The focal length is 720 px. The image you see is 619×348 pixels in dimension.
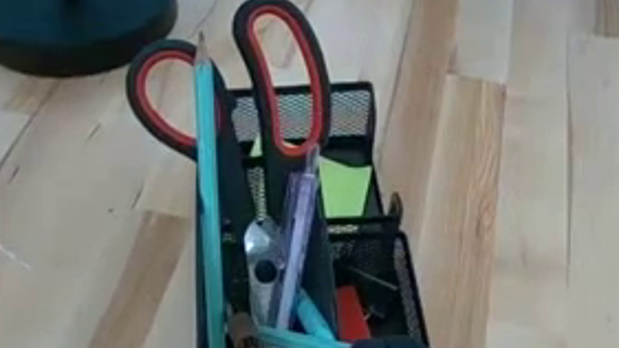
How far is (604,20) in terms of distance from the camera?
1.917 ft

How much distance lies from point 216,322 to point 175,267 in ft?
0.446

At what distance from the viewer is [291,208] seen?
300 millimetres

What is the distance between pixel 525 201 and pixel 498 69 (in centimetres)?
12.8

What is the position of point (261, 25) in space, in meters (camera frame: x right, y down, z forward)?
(-0.037, -0.111, 0.557)

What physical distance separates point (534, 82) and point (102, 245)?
32.4cm

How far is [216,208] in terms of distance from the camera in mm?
290

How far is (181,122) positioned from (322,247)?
215mm

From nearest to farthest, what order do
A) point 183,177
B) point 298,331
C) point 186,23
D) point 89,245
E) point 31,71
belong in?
point 298,331, point 89,245, point 183,177, point 31,71, point 186,23

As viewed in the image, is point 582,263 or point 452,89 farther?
point 452,89

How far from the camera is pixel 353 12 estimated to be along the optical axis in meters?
0.574

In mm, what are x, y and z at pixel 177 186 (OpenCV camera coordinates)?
(-81, 8, 441)

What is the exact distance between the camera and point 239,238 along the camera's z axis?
29.4cm

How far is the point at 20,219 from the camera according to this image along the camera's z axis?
0.417 m

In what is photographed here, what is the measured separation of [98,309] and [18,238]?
70 millimetres

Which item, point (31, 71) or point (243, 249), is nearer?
point (243, 249)

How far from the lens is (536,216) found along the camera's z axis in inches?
17.25

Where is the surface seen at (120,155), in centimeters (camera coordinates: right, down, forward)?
(-12.0, -1.1, 45.7)

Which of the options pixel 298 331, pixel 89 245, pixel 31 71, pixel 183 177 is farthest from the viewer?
pixel 31 71

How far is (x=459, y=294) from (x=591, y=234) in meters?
0.099

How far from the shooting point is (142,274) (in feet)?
1.294

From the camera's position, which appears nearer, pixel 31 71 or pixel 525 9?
pixel 31 71

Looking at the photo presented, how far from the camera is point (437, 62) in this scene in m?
0.536
